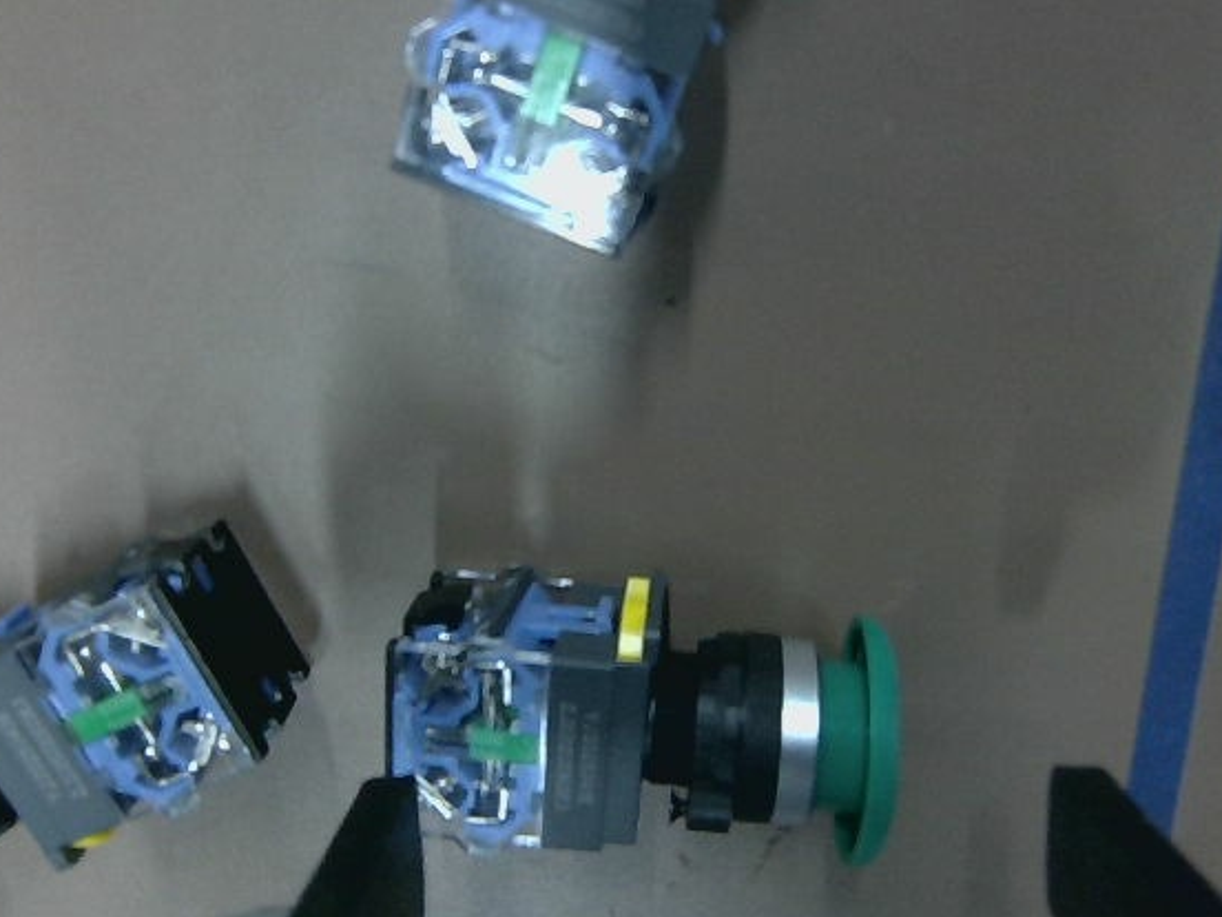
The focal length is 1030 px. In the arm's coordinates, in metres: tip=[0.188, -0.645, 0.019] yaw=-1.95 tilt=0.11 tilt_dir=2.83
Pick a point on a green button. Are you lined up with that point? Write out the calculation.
Green button: pixel (640, 723)
Where the gripper would land: (725, 795)
Gap right in the picture ~ -0.013 m
Gap up in the picture ~ 0.013 m
Picture right, in the arm's axes = (cos(yaw), sin(yaw)) = (cos(-1.95), sin(-1.95)) = (-0.370, -0.929)
Picture up, in the arm's axes = (-sin(yaw), cos(yaw)) = (0.929, -0.370)
Move = gap right * picture right + gap up * picture up = -0.013 * (-0.370, -0.929) + 0.013 * (0.929, -0.370) = (0.017, 0.007) m
Target = tip + move = (0.188, -0.645) + (0.017, 0.007) = (0.205, -0.638) m
Distance to move = sqrt(0.017**2 + 0.007**2) = 0.018 m
Lined up (within 0.02 m)? 0.018 < 0.02, so yes
